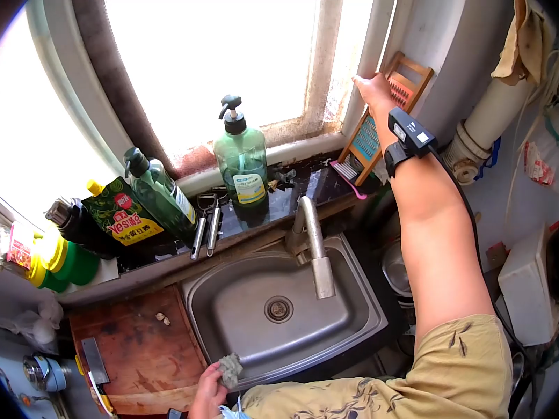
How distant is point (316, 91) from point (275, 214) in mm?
430

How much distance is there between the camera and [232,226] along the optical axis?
49.4 cm

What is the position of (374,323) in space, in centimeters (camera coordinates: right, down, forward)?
(29.2, 35.6, 55.2)

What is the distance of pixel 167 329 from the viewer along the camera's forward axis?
502 millimetres

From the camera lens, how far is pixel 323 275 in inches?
12.10

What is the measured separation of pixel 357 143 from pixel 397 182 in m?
0.282

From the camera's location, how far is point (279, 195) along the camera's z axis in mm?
737

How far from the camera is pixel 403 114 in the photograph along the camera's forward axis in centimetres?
21.1

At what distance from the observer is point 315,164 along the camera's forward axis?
58.0 cm

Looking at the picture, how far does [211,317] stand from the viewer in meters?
0.710

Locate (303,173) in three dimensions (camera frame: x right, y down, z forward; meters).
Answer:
(0.064, -0.096, 0.572)

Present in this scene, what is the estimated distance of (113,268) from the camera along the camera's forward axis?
1.381 ft

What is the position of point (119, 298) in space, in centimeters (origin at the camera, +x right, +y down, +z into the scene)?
(-53.7, 29.7, 52.4)

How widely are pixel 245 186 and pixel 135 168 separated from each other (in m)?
0.221

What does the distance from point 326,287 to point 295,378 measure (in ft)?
1.389

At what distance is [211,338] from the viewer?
676 mm
